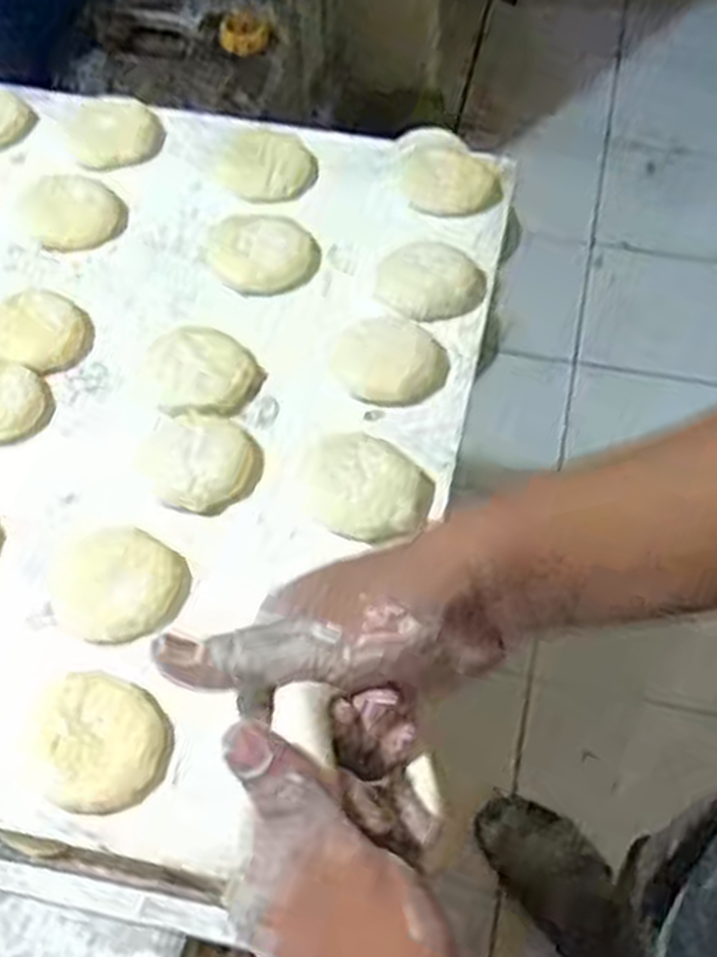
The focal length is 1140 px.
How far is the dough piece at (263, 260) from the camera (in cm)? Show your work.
Endpoints: (205, 255), (321, 255)
True size: about 8.1 cm
Apparent size = 321 - 205 = 116 px
Depth = focal length * true size / apparent size = 1140 * 8.1 / 116 = 79.6 cm
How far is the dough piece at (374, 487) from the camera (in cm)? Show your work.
Endpoints: (299, 483), (434, 484)
True size: about 8.0 cm
Apparent size = sqrt((434 - 299)^2 + (484 - 483)^2) = 135 px
Depth = focal length * true size / apparent size = 1140 * 8.0 / 135 = 67.6 cm
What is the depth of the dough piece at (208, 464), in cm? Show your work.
Endpoints: (137, 462), (263, 462)
True size: about 7.8 cm
Apparent size = 263 - 137 = 126 px
Depth = focal length * true size / apparent size = 1140 * 7.8 / 126 = 70.6 cm
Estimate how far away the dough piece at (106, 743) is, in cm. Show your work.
Endpoints: (22, 742), (173, 742)
True size: about 7.8 cm
Apparent size = 173 - 22 = 151 px
Depth = focal length * true size / apparent size = 1140 * 7.8 / 151 = 58.9 cm
